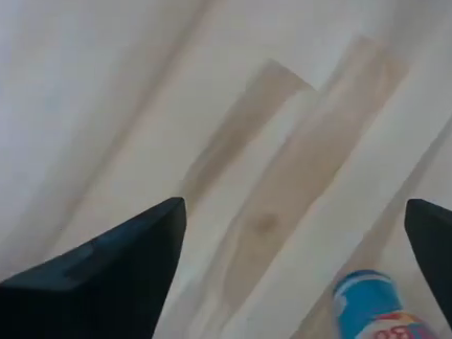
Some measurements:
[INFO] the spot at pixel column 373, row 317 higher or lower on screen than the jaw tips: lower
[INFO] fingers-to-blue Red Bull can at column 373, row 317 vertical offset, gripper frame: down 9.6 centimetres
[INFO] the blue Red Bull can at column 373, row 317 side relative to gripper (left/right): right
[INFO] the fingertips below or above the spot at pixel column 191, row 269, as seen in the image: above
